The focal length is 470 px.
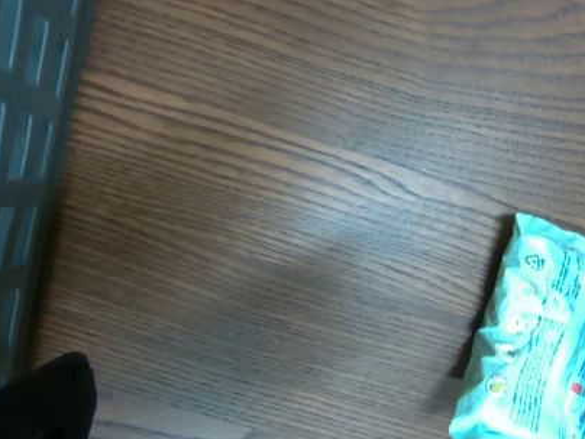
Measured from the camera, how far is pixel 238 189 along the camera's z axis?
0.26m

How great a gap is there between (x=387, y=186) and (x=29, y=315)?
0.20 meters

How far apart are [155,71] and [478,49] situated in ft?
0.59

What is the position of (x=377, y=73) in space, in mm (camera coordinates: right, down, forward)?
(48, -82, 260)

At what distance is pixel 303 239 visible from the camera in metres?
0.26

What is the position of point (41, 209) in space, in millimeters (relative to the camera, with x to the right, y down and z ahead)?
(-119, -5, 235)

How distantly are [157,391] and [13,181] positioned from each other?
0.14 m

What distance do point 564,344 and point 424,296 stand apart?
0.08m

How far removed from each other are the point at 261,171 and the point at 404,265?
96mm

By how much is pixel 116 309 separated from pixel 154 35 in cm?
15.0

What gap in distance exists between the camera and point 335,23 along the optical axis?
0.853 ft

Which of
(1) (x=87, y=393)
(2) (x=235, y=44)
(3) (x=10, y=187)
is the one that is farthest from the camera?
(2) (x=235, y=44)

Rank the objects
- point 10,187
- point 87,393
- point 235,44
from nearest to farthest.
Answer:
point 87,393, point 10,187, point 235,44

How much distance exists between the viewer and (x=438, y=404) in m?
0.27

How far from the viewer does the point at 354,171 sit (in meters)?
0.26

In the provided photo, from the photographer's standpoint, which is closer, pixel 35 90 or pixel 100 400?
pixel 35 90

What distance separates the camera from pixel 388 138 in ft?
0.86

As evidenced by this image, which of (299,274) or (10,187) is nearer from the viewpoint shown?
(10,187)

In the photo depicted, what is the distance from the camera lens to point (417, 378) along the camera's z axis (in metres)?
0.26

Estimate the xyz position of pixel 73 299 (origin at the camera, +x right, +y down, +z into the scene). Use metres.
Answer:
(-0.117, 0.043, 0.264)

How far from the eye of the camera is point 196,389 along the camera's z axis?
26.5 cm

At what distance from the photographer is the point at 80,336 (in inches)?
10.42

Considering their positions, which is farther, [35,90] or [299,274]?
[299,274]
